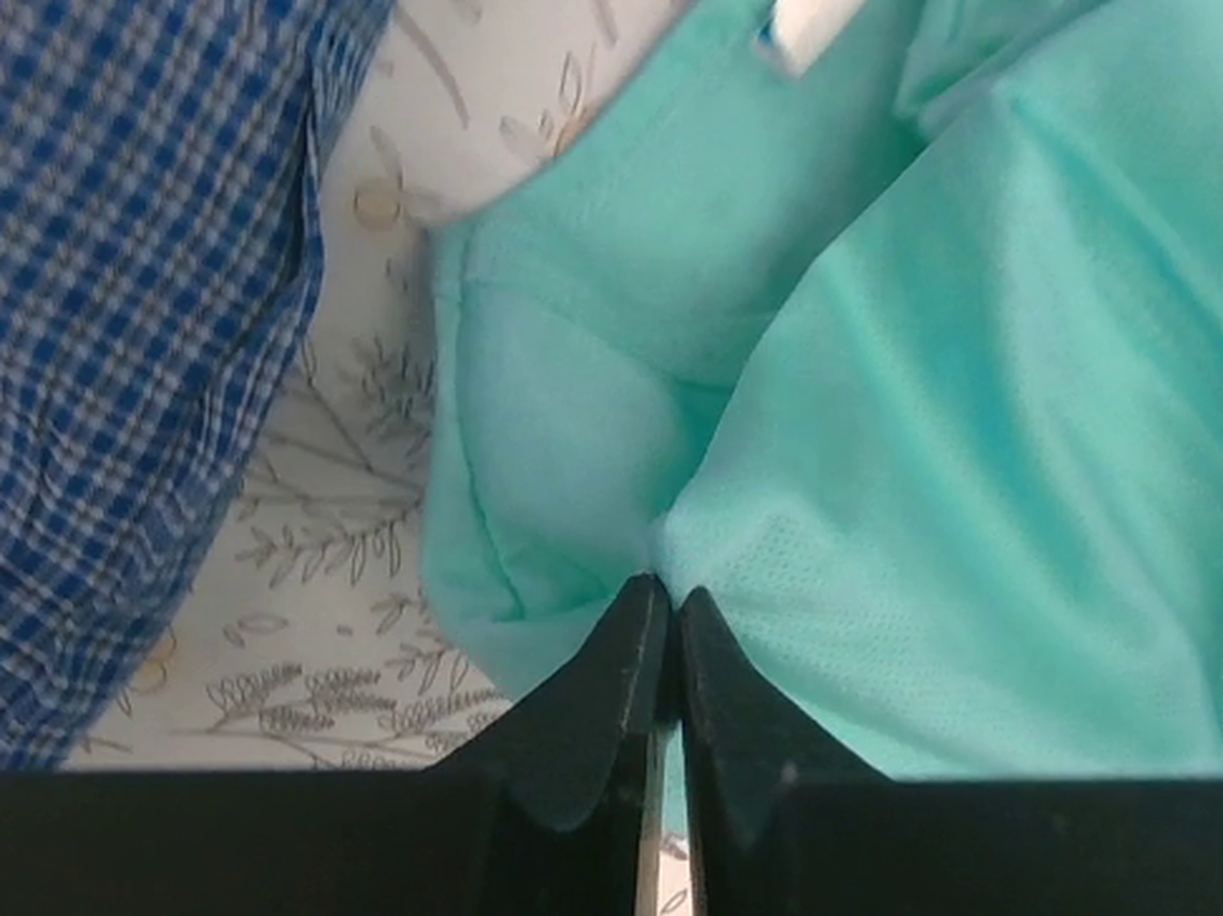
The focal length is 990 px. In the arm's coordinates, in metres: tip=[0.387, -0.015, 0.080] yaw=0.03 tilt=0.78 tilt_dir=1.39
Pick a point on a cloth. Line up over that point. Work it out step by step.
Cloth: at (129, 56)
Going straight down, the gripper lands at: (633, 563)
Offset right in the image ≈ -0.078 m
Offset up in the image ≈ 0.082 m
Image right, in the arm's axes = (cos(yaw), sin(yaw)) = (cos(0.03), sin(0.03)) = (1.000, 0.030)
Image up, in the arm's axes = (-sin(yaw), cos(yaw)) = (-0.030, 1.000)
Move = offset right × image right + offset up × image up = -0.078 × (1.000, 0.030) + 0.082 × (-0.030, 1.000) = (-0.080, 0.080) m
New position = tip + move = (0.387, -0.015) + (-0.080, 0.080) = (0.307, 0.065) m
Distance to move = √((-0.080)² + 0.080²) = 0.113 m
Lined up to begin with (within 0.02 m)? 0.113 ≥ 0.02, so no
